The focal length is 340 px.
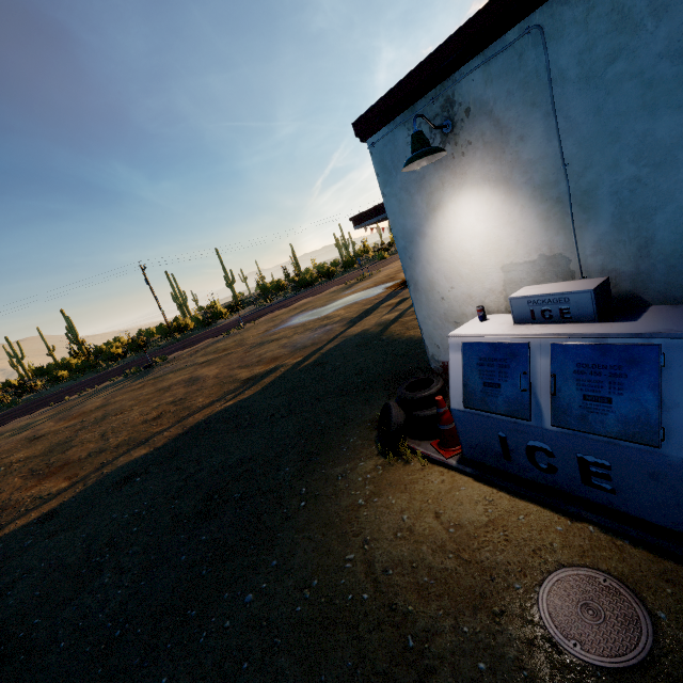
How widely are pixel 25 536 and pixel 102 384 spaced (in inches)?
692

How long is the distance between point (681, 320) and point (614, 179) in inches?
47.4

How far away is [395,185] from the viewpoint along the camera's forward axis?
4418 millimetres

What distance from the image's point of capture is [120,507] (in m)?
6.34

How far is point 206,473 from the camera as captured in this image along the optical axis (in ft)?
21.2

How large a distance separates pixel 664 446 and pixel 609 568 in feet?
3.34

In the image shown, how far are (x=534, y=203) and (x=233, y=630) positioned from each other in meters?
5.00

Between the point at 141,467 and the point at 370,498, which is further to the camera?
the point at 141,467

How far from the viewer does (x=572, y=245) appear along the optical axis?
3135mm

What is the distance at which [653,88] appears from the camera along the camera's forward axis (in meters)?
2.38

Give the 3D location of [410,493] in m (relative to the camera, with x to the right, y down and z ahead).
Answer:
(0.81, 1.78, 4.00)

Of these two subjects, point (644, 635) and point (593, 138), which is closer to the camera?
point (644, 635)

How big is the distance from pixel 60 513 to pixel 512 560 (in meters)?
8.55

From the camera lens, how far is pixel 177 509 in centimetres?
559

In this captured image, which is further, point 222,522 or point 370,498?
point 222,522

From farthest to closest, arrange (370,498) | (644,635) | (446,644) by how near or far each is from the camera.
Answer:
1. (370,498)
2. (446,644)
3. (644,635)

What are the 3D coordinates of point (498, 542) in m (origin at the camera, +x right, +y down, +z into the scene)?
(1.42, 1.81, 3.08)

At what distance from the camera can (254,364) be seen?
13.7m

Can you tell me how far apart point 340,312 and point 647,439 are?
52.8 ft

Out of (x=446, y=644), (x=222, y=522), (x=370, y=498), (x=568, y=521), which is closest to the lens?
(x=446, y=644)

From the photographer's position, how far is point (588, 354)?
2.72 m

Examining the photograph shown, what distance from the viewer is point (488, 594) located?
2.73 m

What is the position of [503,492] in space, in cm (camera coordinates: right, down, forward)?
(168, 157, 354)
